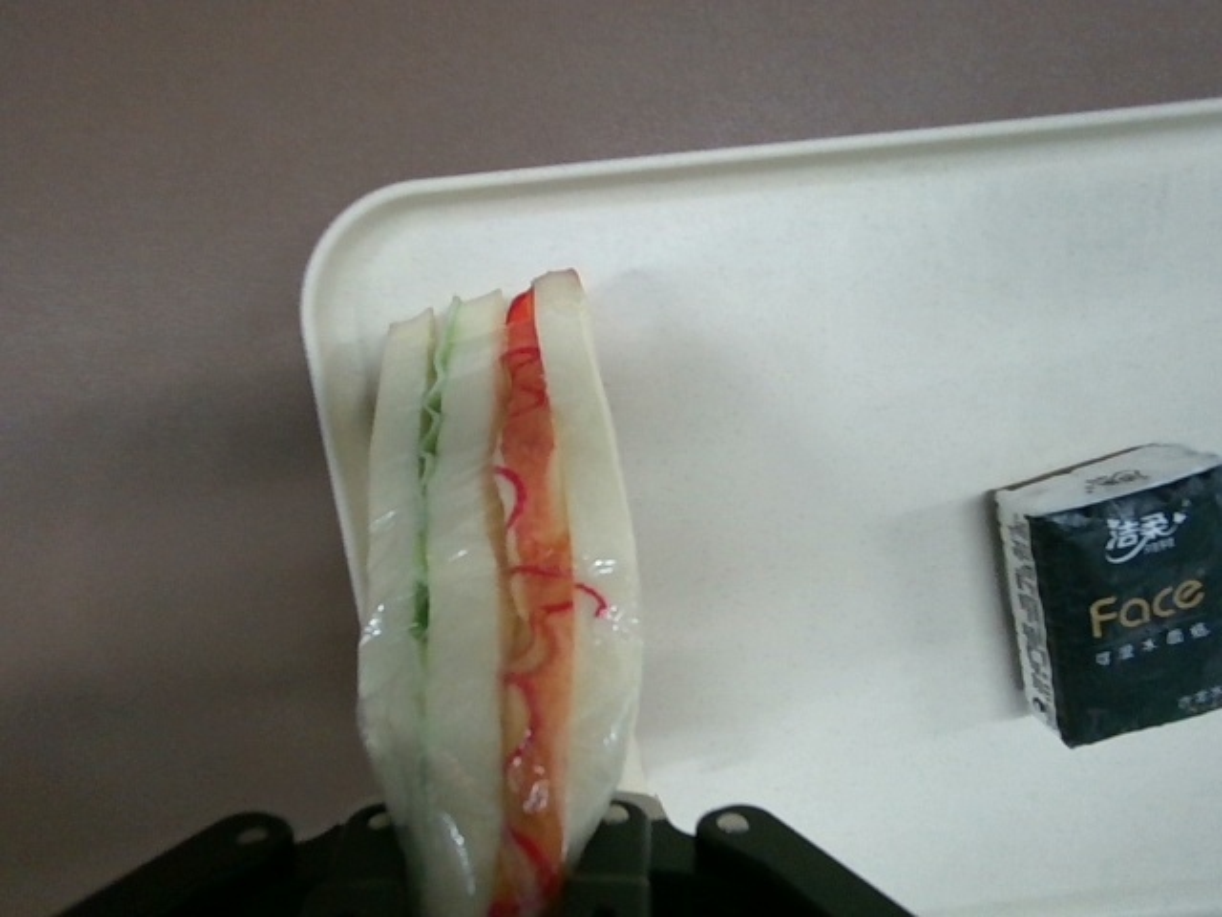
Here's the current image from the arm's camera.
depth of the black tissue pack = 19.3 cm.
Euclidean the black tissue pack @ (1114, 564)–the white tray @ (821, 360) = 9.3 cm.
